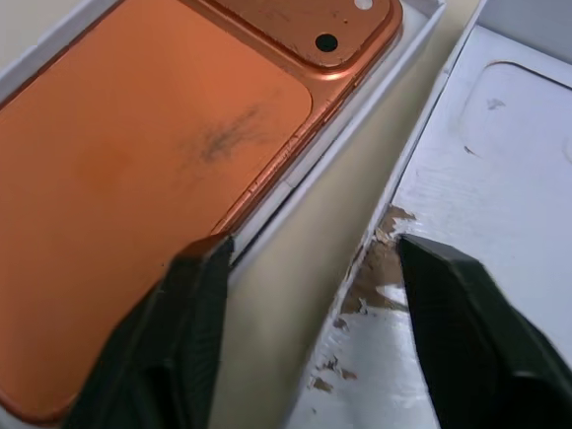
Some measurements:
- Find the distance between the lid at (486,238) and the camera. Round it.
- 13 centimetres
- what is distance of the phone at (163,169) to the camera
Round it.
- 11 centimetres
- Judge whether the surface at (491,250) lies more than 6.9 centimetres away from the camera. Write 1 for yes and 0 for no.
- 1
- How far is the lid at (486,238) located from the phone at (163,169)? Round it.
- 10 centimetres
- the camera and the surface at (447,299) more than 3.3 centimetres apart? Write 1 for yes and 0 for no.
- 1
